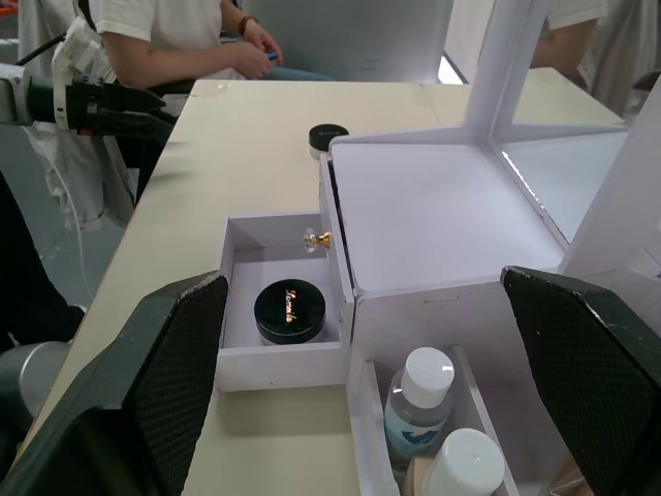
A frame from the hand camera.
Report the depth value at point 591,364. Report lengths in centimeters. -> About 7.0 cm.
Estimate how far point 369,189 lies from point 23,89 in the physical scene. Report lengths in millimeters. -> approx 389 mm
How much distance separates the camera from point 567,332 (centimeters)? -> Close to 7.6 cm.
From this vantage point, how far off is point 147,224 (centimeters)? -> The camera is 42.7 cm from point 147,224.
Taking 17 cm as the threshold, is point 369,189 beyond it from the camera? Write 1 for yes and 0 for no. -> 1
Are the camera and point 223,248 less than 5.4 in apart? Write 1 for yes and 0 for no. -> 0
